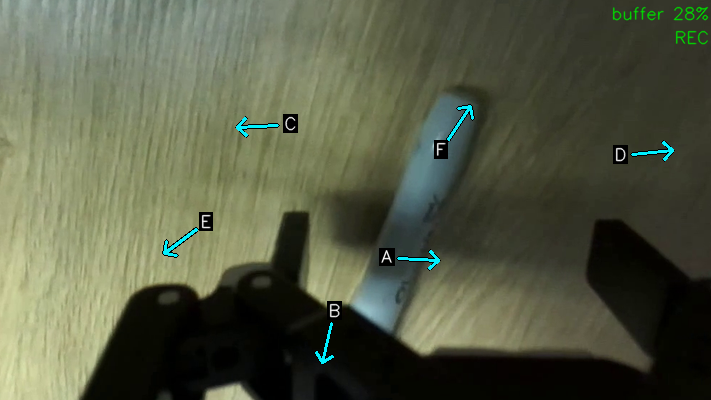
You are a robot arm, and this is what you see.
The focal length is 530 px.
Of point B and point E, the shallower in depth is point B.
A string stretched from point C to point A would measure 0.081m.
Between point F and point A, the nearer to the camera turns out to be point F.
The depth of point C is 0.159m.
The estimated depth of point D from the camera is 0.165m.
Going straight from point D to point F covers 0.066m.
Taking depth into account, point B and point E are 0.110m apart.
